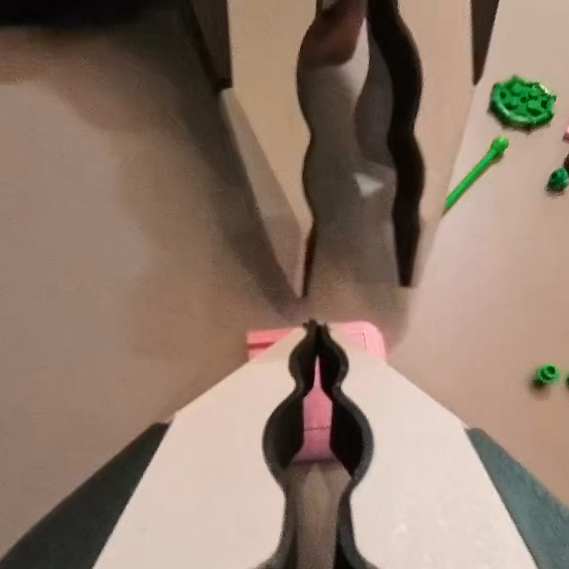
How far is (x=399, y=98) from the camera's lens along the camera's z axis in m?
0.175

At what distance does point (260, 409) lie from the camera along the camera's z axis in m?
0.096

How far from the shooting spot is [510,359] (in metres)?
0.180

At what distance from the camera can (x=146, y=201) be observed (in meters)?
0.222

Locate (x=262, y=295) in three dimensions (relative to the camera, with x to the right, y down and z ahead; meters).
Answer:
(-0.007, 0.006, 0.197)

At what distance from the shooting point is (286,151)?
0.159 m

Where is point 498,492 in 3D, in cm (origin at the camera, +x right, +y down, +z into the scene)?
(3.4, 3.3, 7.5)

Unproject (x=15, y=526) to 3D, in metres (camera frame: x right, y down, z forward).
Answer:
(-0.083, 0.076, 0.156)

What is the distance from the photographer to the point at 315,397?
165 mm

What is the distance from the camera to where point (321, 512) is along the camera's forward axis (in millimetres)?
154

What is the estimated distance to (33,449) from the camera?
0.169 meters

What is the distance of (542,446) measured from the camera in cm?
16.2
